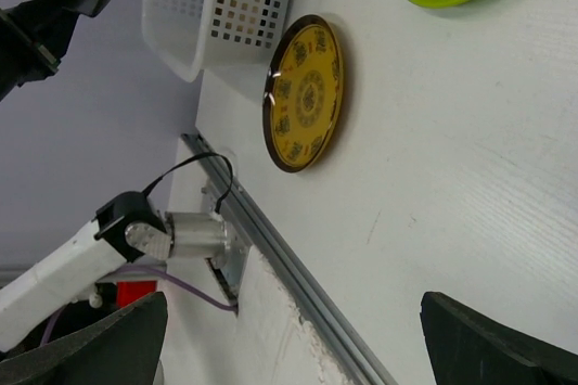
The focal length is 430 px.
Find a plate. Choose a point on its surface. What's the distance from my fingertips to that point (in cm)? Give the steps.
Where the fingertips would meet: pixel (291, 302), depth ≈ 14.9 cm
Plate: pixel (303, 101), depth ≈ 43.8 cm
Forward = object depth − fingertip depth = 43.8 − 14.9 = 28.9 cm
Right of the fingertips ≈ 0.8 cm
Down from the fingertips ≈ -16.1 cm
Straight-line distance = √(forward² + right² + down²) = √(28.9² + 0.8² + (-16.1)²) = 33.1 cm
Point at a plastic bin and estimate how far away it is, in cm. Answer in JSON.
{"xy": [206, 20], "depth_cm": 40.4}
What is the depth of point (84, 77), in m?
0.706
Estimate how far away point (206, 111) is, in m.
0.727
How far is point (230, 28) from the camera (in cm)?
42.8
